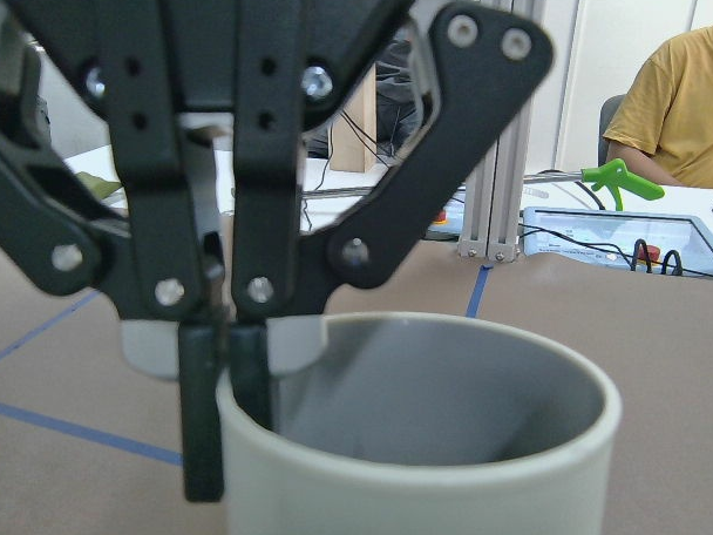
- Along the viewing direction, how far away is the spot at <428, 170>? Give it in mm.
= 109
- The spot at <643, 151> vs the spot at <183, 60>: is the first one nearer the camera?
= No
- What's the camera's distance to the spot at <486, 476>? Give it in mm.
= 86
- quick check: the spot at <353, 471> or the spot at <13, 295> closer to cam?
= spot at <353, 471>
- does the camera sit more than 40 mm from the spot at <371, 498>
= Yes
